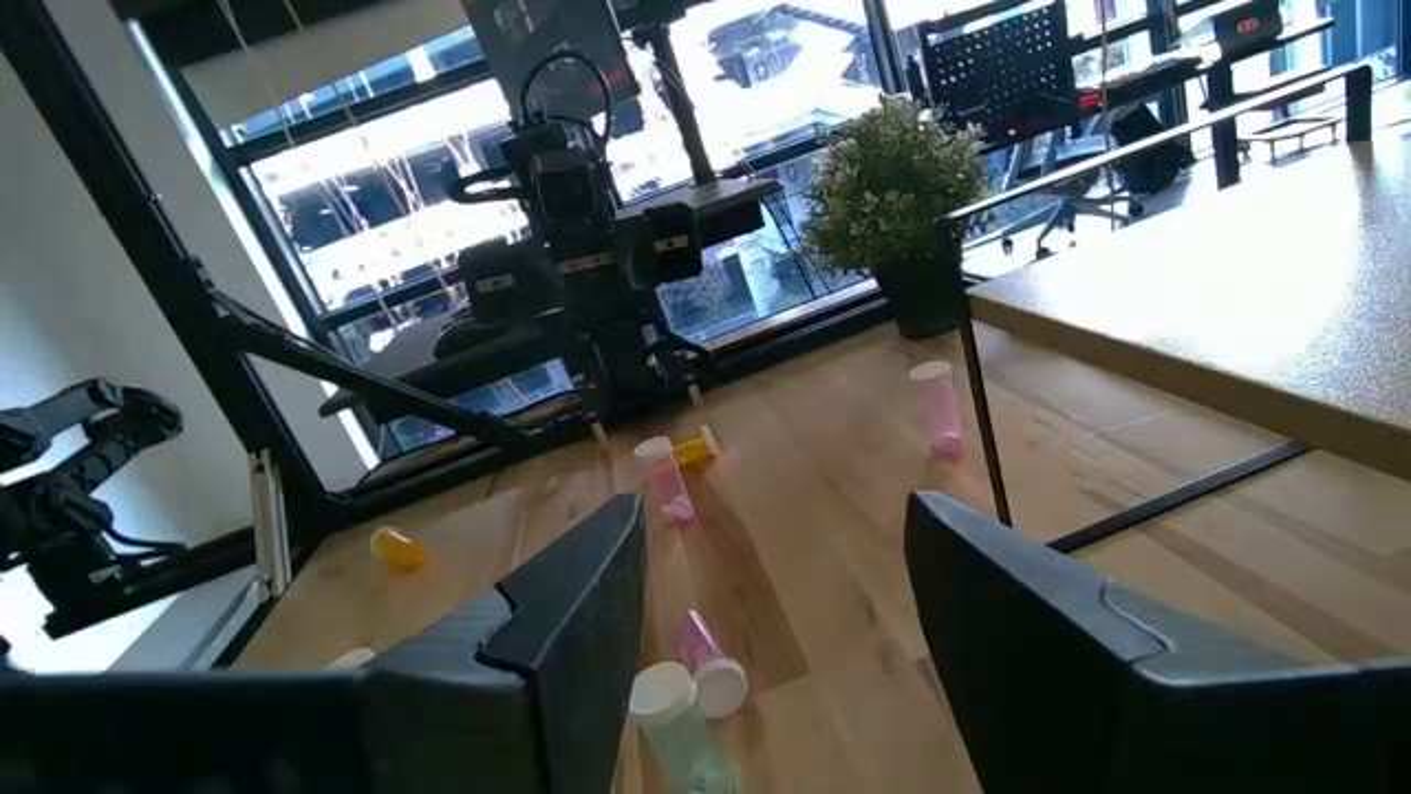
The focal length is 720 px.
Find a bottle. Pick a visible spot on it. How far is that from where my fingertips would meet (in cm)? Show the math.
Where the fingertips would meet: pixel (790, 520), depth: about 10.9 cm
Bottle: pixel (664, 709), depth: about 26.8 cm
Ahead = object depth - fingertip depth = 26.8 - 10.9 = 15.9 cm
Right of the fingertips: about -3.2 cm
Down from the fingertips: about 9.8 cm
Distance = sqrt(ahead^2 + right^2 + down^2) = sqrt(15.9^2 + (-3.2)^2 + 9.8^2) = 18.9 cm
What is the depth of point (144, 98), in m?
3.08
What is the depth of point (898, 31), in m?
3.07
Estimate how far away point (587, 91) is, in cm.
117.2
